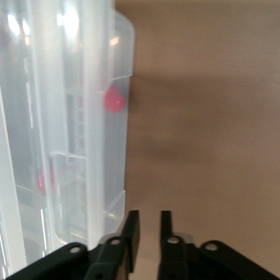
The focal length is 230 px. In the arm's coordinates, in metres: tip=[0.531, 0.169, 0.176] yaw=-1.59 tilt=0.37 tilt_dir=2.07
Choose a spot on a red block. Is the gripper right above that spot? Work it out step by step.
Red block: at (113, 101)
Going straight down, the gripper lands at: (195, 147)
Offset right in the image ≈ -0.107 m
Offset up in the image ≈ 0.067 m
Image right, in the arm's axes = (cos(yaw), sin(yaw)) = (cos(-1.59), sin(-1.59)) = (-0.019, -1.000)
Image up, in the arm's axes = (-sin(yaw), cos(yaw)) = (1.000, -0.019)
Move = offset right * image right + offset up * image up = -0.107 * (-0.019, -1.000) + 0.067 * (1.000, -0.019) = (0.069, 0.106) m
New position = tip + move = (0.531, 0.169) + (0.069, 0.106) = (0.600, 0.275) m
Distance to move = sqrt(0.069^2 + 0.106^2) = 0.126 m
Lined up (within 0.02 m)? 0.126 >= 0.02, so no
